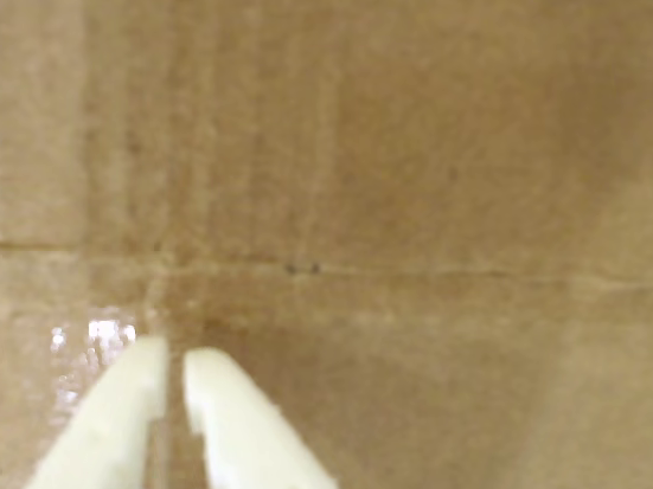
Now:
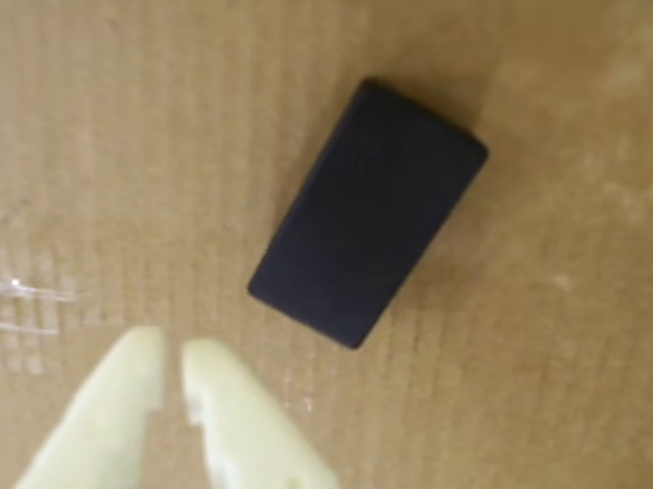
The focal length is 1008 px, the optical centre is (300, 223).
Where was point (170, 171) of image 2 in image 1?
out of view
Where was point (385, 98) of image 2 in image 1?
out of view
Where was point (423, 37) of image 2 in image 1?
out of view
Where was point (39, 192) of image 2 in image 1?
out of view
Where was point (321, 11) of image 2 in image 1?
out of view
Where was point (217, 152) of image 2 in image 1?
out of view
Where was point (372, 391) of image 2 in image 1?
out of view
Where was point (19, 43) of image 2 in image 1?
out of view
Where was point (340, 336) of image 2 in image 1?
out of view
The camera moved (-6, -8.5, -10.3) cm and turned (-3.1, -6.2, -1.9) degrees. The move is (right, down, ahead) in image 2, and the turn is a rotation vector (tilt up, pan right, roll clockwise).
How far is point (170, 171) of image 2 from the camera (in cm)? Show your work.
Match in image 1: out of view, so can't triangulate
Depth by eye ≈ 18.0 cm
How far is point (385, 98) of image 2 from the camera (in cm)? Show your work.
Match in image 1: out of view, so can't triangulate
Depth by eye ≈ 16.0 cm
